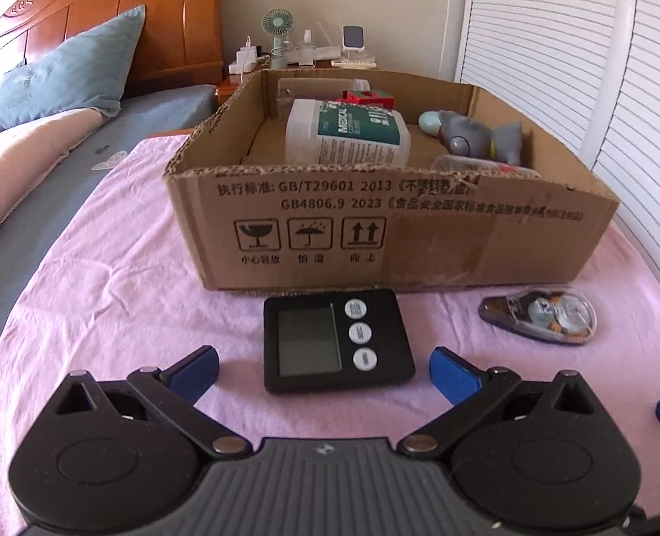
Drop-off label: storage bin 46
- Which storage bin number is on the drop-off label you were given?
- The drop-off label says storage bin 46.
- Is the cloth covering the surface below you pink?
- Yes, it is pink.
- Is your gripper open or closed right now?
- Open
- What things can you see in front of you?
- Cardboard box, digital timer, correction tape, container, grey toy, pillow, small fan
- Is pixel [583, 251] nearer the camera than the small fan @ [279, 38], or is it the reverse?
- pixel [583, 251]
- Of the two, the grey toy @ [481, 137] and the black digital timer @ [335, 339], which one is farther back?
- the grey toy
